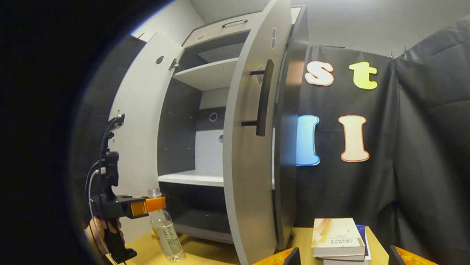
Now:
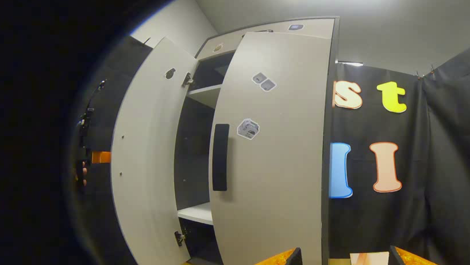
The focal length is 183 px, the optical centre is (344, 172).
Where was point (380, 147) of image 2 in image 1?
[348, 119]
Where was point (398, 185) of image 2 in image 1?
[366, 156]
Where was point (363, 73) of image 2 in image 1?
[337, 54]
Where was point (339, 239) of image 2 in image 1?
[306, 207]
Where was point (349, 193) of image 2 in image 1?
[315, 161]
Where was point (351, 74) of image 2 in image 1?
[325, 55]
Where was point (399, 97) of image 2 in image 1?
[371, 75]
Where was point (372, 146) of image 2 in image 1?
[340, 119]
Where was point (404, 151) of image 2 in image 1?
[373, 125]
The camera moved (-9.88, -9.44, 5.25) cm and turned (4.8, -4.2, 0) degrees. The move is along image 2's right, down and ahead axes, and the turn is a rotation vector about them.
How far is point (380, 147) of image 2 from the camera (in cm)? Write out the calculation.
Same point in image 1: (348, 119)
Lens distortion: too large to triangulate
Depth by eye ~ 97.1 cm
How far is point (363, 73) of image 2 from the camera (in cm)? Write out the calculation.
Same point in image 1: (337, 54)
Lens distortion: too large to triangulate
Depth by eye ~ 104.5 cm
